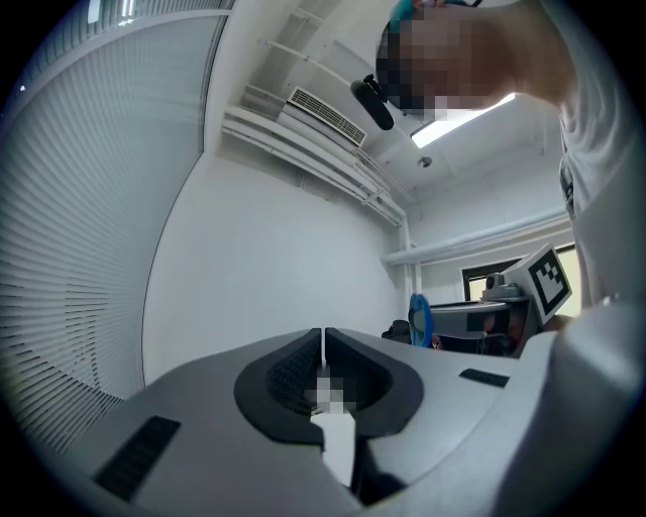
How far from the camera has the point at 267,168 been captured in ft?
5.132

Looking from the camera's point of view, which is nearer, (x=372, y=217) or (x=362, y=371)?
(x=362, y=371)

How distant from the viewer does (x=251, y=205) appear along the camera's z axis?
1.377m

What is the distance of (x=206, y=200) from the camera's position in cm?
111.7

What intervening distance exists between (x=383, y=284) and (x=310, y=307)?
1.349 m

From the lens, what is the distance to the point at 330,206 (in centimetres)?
200.4

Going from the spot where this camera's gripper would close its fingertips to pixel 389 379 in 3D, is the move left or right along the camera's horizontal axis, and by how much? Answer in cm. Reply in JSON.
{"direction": "right", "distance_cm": 2.1}

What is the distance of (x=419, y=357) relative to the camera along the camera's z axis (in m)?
0.061

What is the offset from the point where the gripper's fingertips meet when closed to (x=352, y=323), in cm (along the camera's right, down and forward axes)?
(35.7, 77.2, 167.8)

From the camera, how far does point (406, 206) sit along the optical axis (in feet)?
8.295

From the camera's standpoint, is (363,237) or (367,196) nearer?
(367,196)

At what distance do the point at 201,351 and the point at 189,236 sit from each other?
0.906 metres

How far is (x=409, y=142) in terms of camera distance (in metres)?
1.616

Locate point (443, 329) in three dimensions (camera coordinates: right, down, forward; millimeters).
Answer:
(130, 79, 131)

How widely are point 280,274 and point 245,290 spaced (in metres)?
0.349

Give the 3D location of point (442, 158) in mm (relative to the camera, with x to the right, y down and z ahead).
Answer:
(1766, -1475, 1676)

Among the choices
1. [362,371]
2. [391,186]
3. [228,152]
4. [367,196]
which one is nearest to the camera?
[362,371]

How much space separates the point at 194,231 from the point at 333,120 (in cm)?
158.3

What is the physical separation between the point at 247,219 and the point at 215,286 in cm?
66.4

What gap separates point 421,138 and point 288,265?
185.8cm

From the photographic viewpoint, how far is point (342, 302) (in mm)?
1771

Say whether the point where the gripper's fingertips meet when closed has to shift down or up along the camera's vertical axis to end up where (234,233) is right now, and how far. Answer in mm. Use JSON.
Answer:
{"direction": "up", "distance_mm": 263}

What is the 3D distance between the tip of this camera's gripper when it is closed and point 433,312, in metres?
0.121

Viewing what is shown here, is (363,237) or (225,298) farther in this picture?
(363,237)

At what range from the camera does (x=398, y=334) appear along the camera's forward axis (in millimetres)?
1290

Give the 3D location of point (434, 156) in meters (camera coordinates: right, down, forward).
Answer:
(1.625, -1.486, 1.691)

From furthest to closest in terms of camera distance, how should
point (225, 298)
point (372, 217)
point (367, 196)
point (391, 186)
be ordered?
1. point (372, 217)
2. point (391, 186)
3. point (367, 196)
4. point (225, 298)
